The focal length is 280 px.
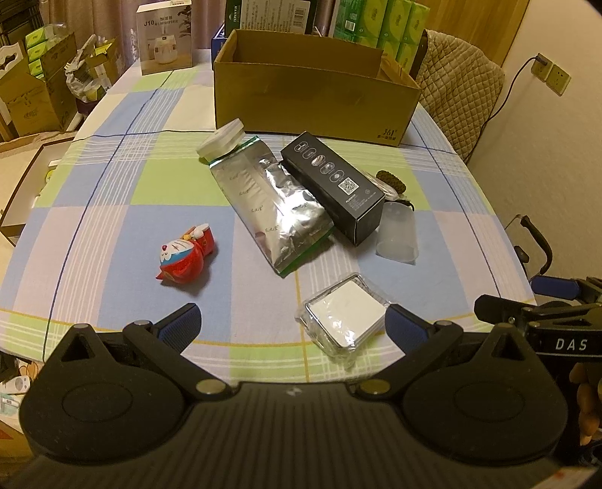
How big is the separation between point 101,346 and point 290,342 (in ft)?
0.696

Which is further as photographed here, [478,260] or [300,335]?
[478,260]

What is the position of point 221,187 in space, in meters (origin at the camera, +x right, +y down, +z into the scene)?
(-0.094, -0.067, 0.353)

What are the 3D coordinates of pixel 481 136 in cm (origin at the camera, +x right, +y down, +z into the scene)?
(76.8, -42.2, 90.8)

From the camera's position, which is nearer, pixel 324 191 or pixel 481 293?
pixel 324 191

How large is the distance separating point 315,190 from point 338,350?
0.549ft

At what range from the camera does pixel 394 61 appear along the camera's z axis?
1.502 feet

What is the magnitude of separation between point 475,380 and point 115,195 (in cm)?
41.8

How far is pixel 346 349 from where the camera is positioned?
0.748 ft

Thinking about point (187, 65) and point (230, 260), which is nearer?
point (230, 260)

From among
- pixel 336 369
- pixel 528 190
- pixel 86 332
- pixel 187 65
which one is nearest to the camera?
pixel 86 332

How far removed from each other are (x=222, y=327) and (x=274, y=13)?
62.5 centimetres

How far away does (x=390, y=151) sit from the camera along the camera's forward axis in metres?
0.475

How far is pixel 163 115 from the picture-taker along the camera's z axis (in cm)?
45.1

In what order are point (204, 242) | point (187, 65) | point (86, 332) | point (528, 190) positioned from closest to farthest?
point (86, 332) → point (204, 242) → point (187, 65) → point (528, 190)

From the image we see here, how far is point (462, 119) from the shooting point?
2.783 feet

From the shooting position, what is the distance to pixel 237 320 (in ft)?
0.873

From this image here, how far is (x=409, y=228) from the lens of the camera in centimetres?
34.6

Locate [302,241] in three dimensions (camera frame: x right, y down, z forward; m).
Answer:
(0.009, 0.003, 0.299)

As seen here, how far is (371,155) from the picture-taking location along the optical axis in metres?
0.458

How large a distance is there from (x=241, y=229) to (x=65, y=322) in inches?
9.48

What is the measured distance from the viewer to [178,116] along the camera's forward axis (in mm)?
454

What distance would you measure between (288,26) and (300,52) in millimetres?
89
